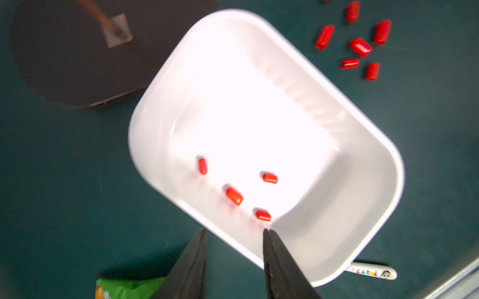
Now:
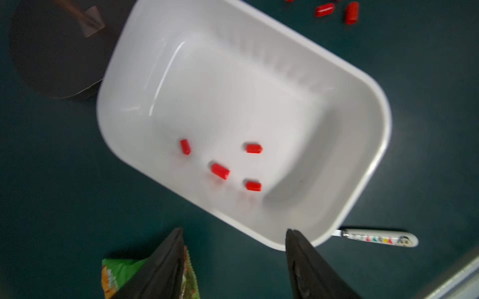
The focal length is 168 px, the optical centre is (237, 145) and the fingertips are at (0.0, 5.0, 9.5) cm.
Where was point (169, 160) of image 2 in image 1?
[185, 179]
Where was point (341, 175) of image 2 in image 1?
[347, 216]
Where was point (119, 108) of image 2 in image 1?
[148, 124]
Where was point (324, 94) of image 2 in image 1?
[343, 142]
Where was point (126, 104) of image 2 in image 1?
[154, 121]
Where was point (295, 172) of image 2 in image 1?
[303, 205]
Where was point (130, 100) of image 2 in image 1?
[158, 116]
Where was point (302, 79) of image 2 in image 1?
[324, 123]
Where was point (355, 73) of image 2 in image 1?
[375, 133]
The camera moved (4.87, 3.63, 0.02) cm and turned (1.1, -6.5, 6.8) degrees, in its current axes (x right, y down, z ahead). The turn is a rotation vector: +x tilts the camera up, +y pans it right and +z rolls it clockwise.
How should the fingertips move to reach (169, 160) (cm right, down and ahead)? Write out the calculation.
Match in image 1: (185, 179)
Lens distortion: small
With the camera's turn undone = (185, 179) rotated by (-1.1, 6.5, -6.8) degrees = (209, 186)
Parallax in x = 209 - 169 = 40 px
Pixels from centre = 209 - 237 = -28 px
Depth = (focal length * move right - pixels from centre * move ahead) / parallax = (168 * 4.87 - (-28) * 0.02) / 40 = (818.16 - (-0.56)) / 40 = 818.72 / 40 = 20.5 cm
Right of the camera = (x - centre x) * depth / focal length = (169 - 237) * 20.5 / 168 = -8.3 cm
Down from the camera = (y - centre y) * depth / focal length = (160 - 145) * 20.5 / 168 = 1.8 cm
Offset = (right, down, depth) - fingertips = (-8.3, 1.8, 20.5) - (0.0, 5.0, 9.5) = (-8.3, -3.2, 11.0) cm
Would closing now pinch that exact spot? no
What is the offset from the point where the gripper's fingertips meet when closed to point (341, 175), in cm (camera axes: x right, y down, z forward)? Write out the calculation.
Match in image 1: (347, 216)
Lens distortion: small
With the camera's turn undone = (347, 216) rotated by (-1.1, 6.5, -6.8) degrees = (387, 210)
Parallax in x = 387 - 341 = 46 px
Pixels from centre = 387 - 237 = 150 px
Depth = (focal length * move right - pixels from centre * move ahead) / parallax = (168 * 4.87 - 150 * 0.02) / 46 = (818.16 - 3) / 46 = 815.16 / 46 = 17.7 cm
Right of the camera ≈ 11.0 cm
Down from the camera ≈ 3.0 cm
Offset = (right, down, depth) - fingertips = (11.0, 3.0, 17.7) - (0.0, 5.0, 9.5) = (11.0, -2.0, 8.2) cm
Would closing now pinch that exact spot? no
